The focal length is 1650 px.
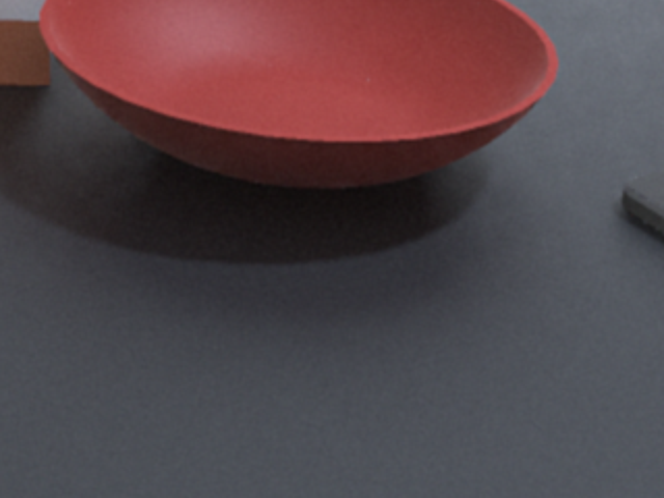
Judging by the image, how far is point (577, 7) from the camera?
2.271ft

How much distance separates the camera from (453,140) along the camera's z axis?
0.485 metres

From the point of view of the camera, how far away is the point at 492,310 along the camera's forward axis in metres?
0.467

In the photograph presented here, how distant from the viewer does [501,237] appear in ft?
1.659

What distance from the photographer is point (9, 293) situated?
1.484 feet
